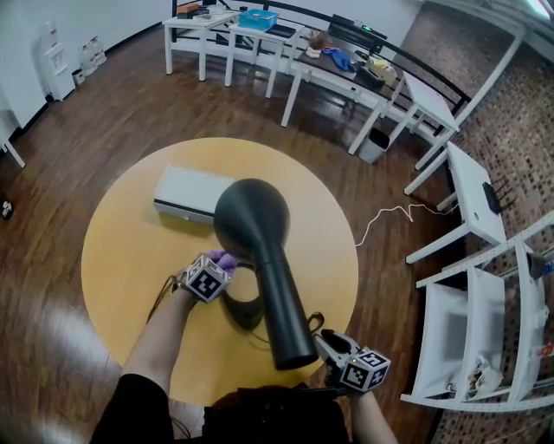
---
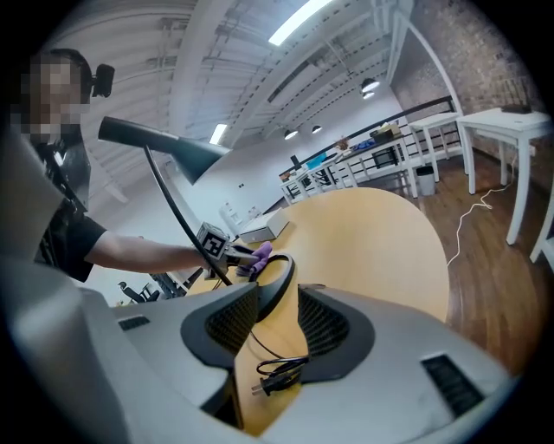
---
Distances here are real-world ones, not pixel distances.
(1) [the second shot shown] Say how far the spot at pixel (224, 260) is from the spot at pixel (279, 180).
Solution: about 499cm
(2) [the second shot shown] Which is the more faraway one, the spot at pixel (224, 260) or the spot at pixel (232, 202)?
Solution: the spot at pixel (232, 202)
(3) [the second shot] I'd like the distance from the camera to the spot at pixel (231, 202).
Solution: about 369cm
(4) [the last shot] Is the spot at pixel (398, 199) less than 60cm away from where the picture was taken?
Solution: yes
